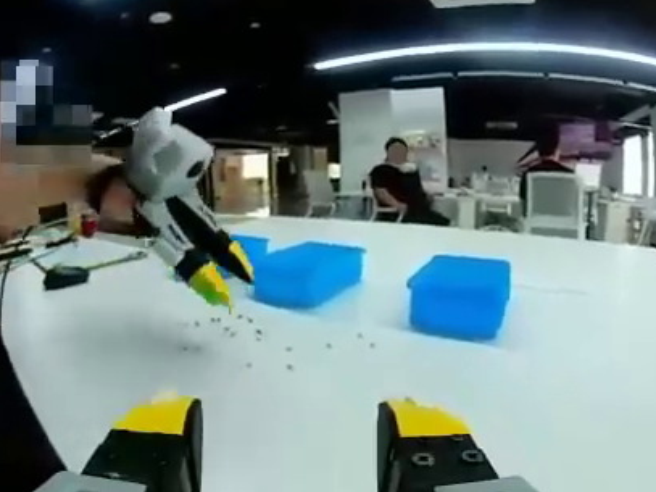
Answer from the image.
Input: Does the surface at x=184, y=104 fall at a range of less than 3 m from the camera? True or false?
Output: false
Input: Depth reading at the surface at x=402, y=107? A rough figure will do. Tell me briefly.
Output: Looks like 4.1 m.
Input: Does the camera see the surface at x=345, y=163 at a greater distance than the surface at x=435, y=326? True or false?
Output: true
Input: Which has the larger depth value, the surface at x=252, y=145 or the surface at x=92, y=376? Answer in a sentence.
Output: The surface at x=252, y=145 is farther.
